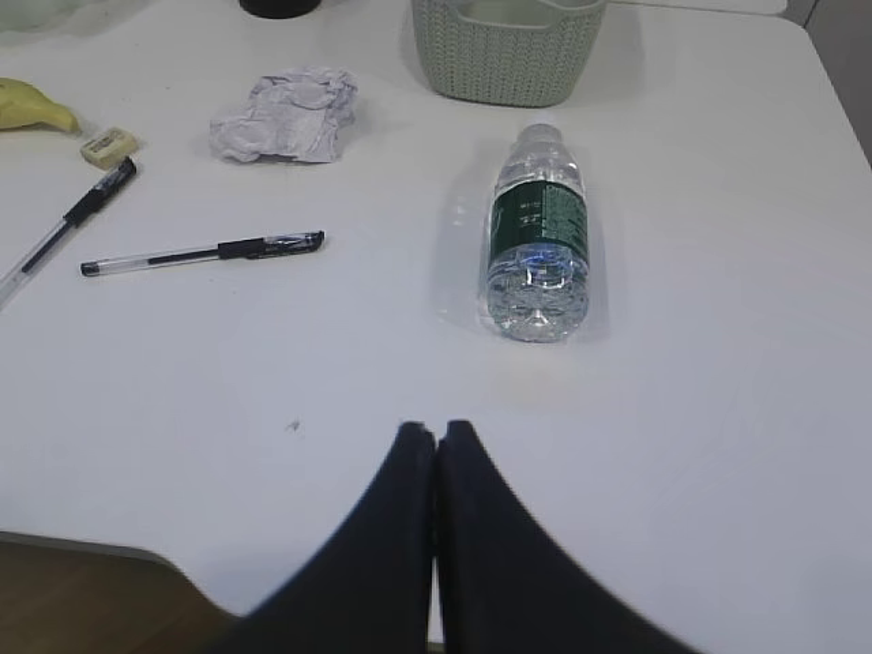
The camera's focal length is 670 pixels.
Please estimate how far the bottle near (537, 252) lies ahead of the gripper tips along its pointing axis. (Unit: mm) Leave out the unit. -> 253
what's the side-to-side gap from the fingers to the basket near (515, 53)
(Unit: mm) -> right by 71
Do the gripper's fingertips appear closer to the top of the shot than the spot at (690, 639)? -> yes
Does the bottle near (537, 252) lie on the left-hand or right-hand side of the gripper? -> right
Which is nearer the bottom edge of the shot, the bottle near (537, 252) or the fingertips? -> the fingertips
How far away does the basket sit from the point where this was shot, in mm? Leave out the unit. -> 507
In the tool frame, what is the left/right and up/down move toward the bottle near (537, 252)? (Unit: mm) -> right by 64, down by 58
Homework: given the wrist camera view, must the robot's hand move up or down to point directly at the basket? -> up
